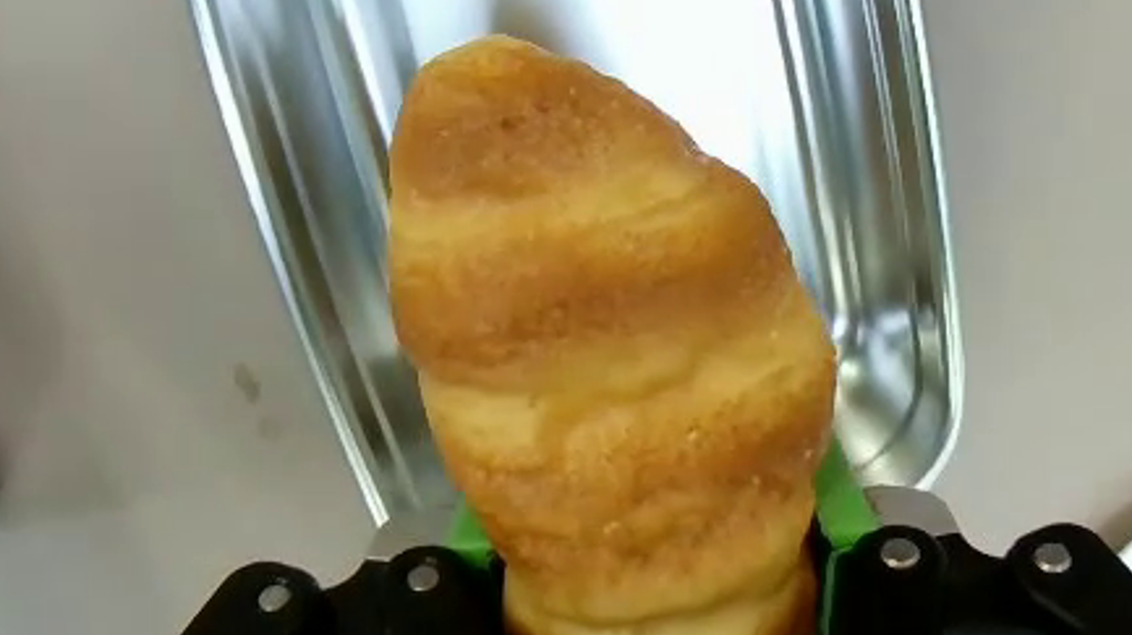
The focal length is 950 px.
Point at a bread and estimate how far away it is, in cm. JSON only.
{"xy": [618, 341], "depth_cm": 10.1}
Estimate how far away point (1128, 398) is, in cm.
25.9
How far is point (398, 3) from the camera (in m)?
0.210
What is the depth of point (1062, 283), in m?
0.245
